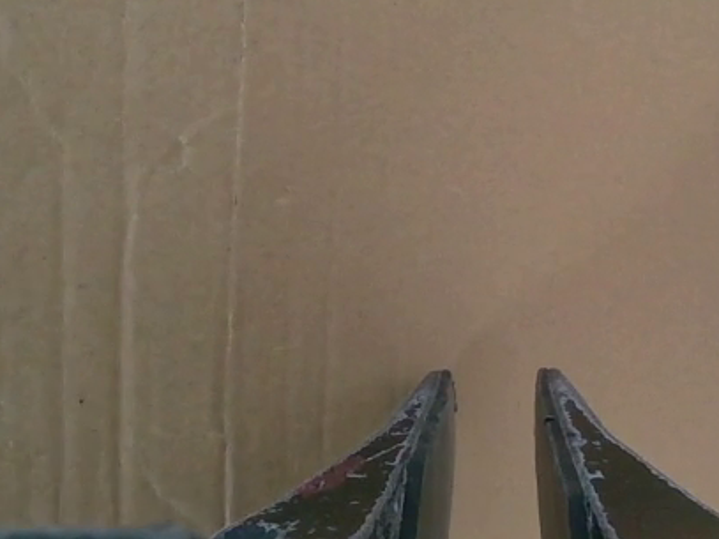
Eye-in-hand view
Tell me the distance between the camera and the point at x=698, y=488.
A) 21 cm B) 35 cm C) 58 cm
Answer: A
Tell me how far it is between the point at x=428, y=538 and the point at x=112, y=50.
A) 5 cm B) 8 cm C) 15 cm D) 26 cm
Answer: B
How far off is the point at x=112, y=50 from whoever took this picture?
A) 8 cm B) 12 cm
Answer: B
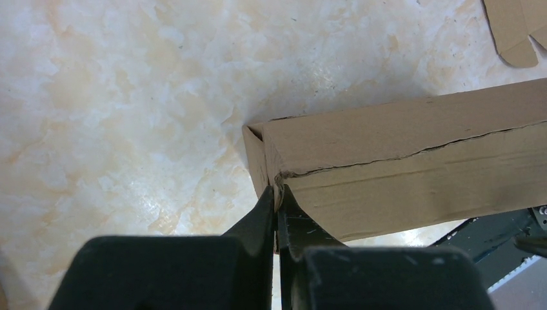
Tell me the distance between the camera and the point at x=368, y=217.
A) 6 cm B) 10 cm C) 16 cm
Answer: C
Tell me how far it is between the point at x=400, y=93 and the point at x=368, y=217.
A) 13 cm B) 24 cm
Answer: B
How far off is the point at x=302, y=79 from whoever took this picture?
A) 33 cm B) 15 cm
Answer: A
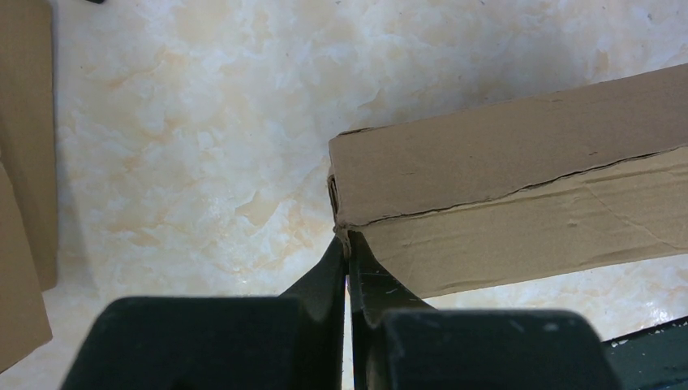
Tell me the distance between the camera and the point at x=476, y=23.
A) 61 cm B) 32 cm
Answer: B
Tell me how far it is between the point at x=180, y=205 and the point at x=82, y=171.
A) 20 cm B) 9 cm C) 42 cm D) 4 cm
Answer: B
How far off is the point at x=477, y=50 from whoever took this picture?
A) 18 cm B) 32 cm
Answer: B
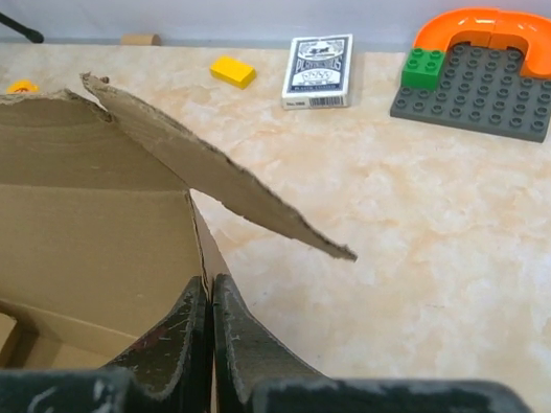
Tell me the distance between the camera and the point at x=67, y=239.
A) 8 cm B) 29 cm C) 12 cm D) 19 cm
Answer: D
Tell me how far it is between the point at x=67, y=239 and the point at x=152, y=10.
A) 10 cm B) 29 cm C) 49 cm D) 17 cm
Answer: C
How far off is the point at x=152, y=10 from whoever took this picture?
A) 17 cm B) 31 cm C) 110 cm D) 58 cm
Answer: D
